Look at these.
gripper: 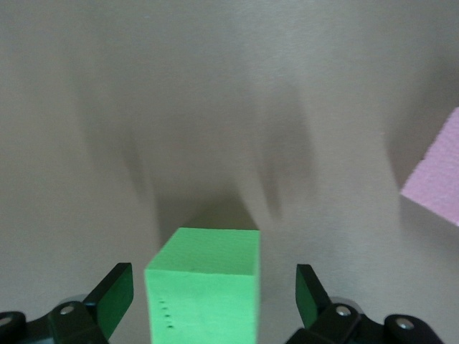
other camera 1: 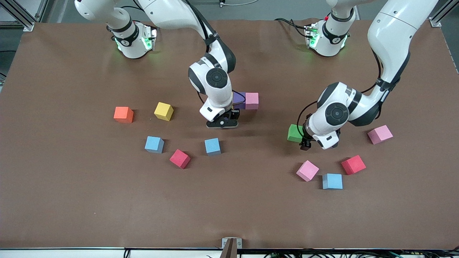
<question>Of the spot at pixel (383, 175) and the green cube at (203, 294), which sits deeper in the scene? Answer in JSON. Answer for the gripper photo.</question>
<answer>{"estimate": "spot at pixel (383, 175)"}</answer>
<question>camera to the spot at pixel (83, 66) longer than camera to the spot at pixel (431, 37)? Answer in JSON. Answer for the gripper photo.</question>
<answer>{"estimate": true}</answer>
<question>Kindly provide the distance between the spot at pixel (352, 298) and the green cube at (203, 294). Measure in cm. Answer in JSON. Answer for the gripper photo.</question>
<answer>{"estimate_cm": 11.7}</answer>
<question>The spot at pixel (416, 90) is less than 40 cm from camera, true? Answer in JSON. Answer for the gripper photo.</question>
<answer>{"estimate": true}</answer>
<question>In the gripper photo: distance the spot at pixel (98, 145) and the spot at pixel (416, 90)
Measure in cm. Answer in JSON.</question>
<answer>{"estimate_cm": 21.8}</answer>
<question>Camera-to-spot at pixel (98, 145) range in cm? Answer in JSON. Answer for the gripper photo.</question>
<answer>{"estimate_cm": 20.6}</answer>
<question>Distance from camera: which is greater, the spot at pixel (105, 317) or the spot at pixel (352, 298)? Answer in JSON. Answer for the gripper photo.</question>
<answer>{"estimate": "spot at pixel (352, 298)"}</answer>
